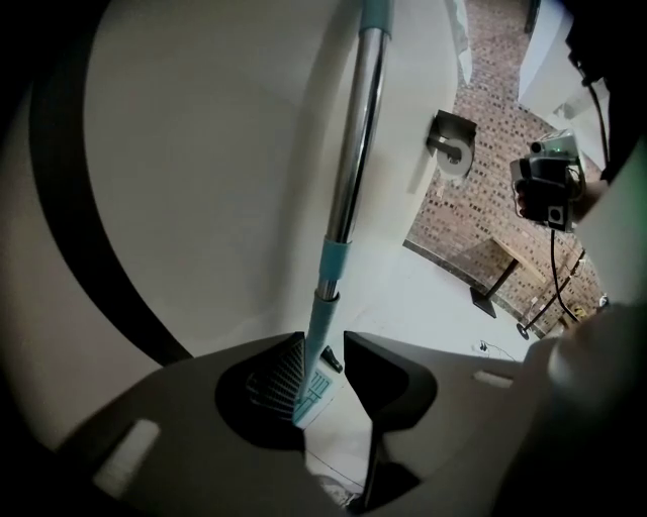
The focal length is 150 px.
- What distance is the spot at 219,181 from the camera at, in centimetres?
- 6 centimeters
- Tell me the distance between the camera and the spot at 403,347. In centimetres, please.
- 7 centimeters
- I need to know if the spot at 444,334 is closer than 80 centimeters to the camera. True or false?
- false
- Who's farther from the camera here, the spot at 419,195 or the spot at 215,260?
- the spot at 419,195
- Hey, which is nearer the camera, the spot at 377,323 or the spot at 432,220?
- the spot at 377,323
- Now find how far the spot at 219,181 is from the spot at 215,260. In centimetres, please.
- 5 centimeters
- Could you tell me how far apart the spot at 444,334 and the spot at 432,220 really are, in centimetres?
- 147 centimeters
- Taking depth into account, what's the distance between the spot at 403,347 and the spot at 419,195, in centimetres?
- 62 centimeters
